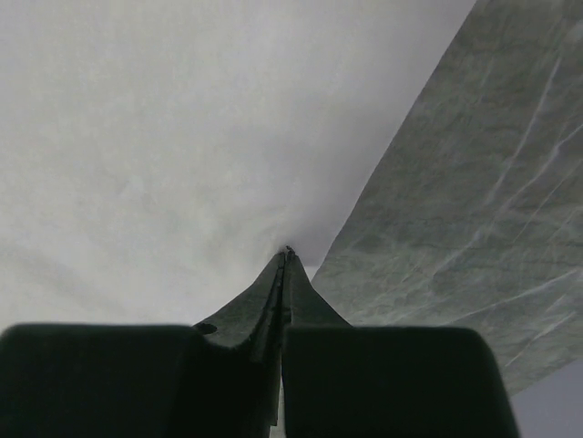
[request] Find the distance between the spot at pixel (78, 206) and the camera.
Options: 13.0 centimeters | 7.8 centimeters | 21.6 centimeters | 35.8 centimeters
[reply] 13.0 centimeters
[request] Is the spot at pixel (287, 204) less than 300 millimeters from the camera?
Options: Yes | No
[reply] Yes
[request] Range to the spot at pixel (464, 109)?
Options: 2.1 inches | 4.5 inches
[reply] 4.5 inches
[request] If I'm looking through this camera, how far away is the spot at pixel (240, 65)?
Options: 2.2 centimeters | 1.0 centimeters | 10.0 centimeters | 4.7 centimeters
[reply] 10.0 centimeters
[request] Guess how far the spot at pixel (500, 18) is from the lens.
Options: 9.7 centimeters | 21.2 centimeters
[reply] 9.7 centimeters
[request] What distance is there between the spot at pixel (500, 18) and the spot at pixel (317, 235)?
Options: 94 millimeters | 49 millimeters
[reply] 94 millimeters
